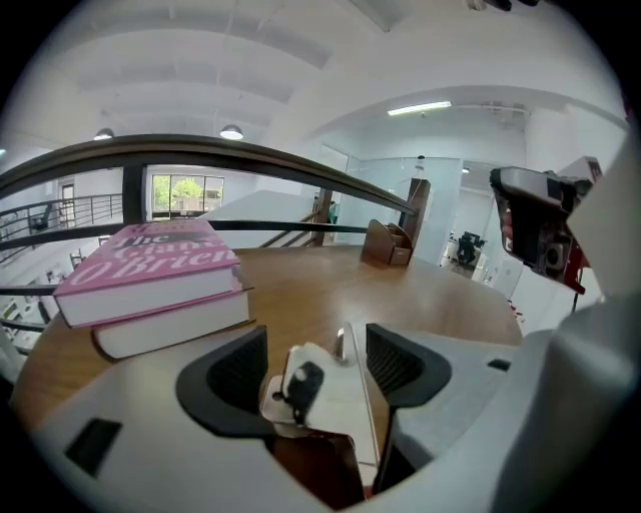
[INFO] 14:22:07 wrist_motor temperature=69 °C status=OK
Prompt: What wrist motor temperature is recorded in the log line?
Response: The recorded wrist motor temperature is 69 °C.

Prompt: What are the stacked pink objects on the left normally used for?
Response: Reading

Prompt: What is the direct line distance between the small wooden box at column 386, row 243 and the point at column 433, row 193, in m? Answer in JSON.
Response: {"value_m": 3.17}

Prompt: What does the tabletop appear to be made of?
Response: Wood or a wood-look laminate

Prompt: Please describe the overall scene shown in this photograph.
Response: The view is a wide, fisheye-like image of a brown table beside a dark railing in a bright, white-walled interior. Thick books are stacked on the left, a small brown holder stands toward the back, and gripper fingers are visible in the foreground. Another piece of robotic equipment appears on the right, and a window with greenery outside can be seen in the background.

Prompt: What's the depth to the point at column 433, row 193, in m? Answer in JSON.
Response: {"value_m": 2.52}

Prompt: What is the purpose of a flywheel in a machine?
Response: A flywheel stores rotational energy and helps to keep the speed of the machine steady.

